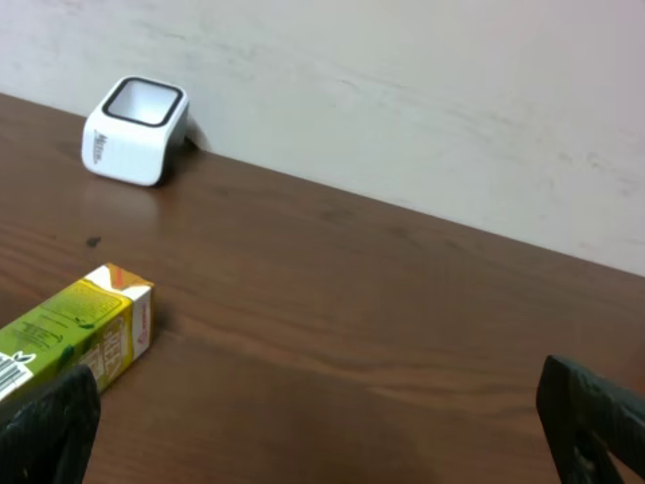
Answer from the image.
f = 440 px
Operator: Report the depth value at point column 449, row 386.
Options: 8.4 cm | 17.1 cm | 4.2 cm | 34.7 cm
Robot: 34.7 cm
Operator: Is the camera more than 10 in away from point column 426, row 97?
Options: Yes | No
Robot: Yes
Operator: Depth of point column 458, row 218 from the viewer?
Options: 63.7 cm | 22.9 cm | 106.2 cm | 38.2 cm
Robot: 63.7 cm
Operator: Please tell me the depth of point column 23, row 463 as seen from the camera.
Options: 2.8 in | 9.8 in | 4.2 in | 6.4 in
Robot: 2.8 in
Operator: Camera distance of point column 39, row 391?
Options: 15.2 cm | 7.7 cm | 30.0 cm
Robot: 7.7 cm
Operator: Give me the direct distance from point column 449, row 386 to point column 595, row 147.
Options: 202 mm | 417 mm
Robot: 417 mm
